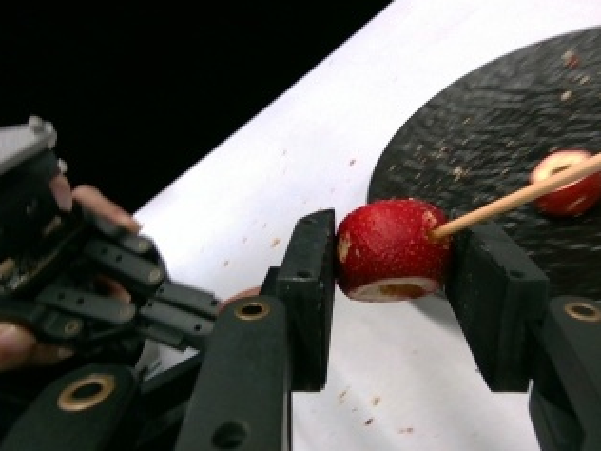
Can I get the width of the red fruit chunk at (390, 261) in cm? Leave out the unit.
2.6
